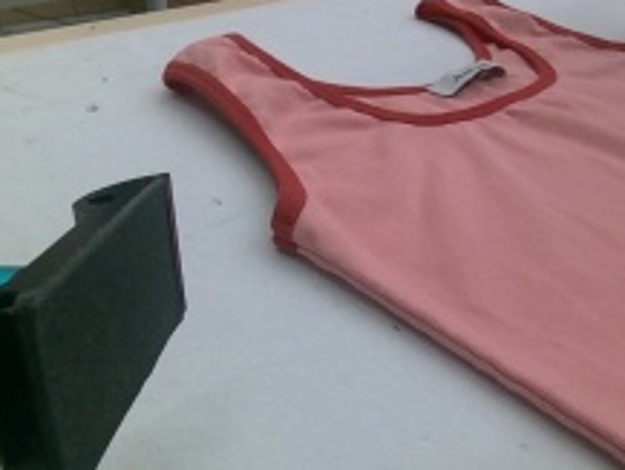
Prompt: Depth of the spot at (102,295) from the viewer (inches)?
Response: 3.1 in

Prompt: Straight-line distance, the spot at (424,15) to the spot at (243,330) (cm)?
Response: 32.3 cm

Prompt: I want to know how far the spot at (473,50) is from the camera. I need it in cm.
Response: 38.3 cm

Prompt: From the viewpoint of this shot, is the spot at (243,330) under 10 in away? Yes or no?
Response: Yes

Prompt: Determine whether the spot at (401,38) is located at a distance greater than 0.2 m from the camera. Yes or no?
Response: Yes

